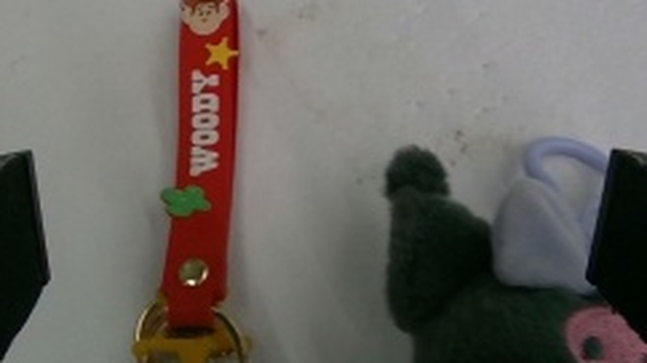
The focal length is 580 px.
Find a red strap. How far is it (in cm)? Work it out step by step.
Position in the image: (196, 201)
Endpoints: (177, 155), (233, 159)
Span in pixels = sqrt((233 - 177)^2 + (159 - 155)^2) = 56 px
Actual span: about 1.7 cm
Depth = focal length * actual span / span in pixels = 580 * 1.7 / 56 = 17.6 cm
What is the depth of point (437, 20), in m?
0.19
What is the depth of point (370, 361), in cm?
15.3
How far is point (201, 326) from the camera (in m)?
0.15
